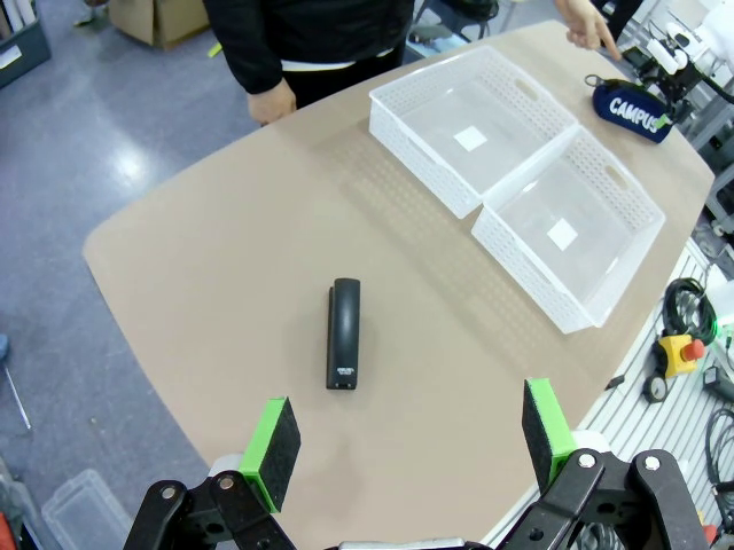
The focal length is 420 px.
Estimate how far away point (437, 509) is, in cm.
41.1
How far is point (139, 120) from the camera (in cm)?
163.0
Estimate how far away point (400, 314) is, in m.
0.494
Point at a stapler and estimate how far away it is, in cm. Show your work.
Position in the image: (342, 335)
Edges: (341, 388), (344, 278)
Apparent span = √((344 - 341)² + (388 - 278)²) = 110 px
Physical span ≈ 11.5 cm
Depth = focal length · physical span / apparent span = 420 · 11.5 / 110 = 43.9 cm
